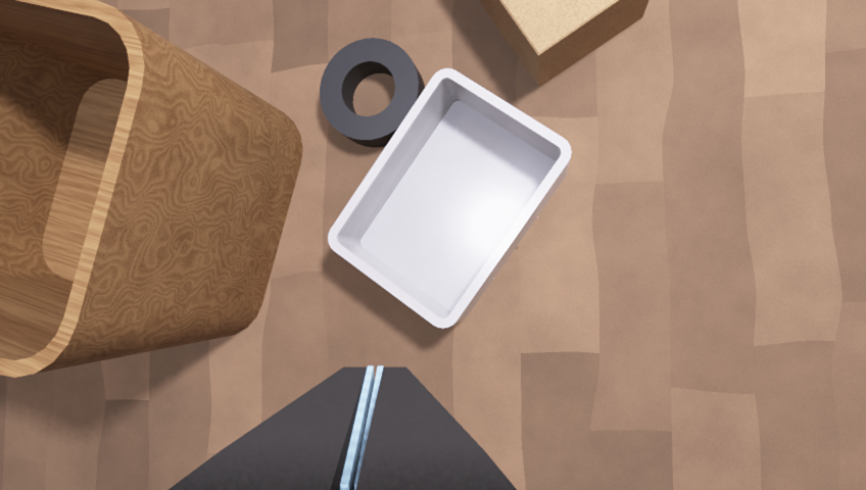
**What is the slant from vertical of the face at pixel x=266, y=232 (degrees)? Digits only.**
0

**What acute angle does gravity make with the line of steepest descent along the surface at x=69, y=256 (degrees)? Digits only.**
90

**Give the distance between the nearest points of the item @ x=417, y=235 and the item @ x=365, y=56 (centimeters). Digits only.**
0.8

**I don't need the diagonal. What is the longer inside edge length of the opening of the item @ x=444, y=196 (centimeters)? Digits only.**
10.2

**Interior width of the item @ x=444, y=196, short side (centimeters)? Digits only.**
7.2

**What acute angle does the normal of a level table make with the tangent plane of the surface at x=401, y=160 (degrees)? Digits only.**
0

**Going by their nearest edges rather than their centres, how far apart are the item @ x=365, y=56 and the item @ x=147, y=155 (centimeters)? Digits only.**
2.4

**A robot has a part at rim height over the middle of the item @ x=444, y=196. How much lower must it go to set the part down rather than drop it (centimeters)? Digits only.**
3.8

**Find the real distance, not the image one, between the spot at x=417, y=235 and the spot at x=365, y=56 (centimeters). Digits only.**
10.7

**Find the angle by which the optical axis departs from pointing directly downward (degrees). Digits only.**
12

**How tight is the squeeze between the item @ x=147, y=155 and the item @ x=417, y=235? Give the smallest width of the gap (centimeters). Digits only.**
4.8

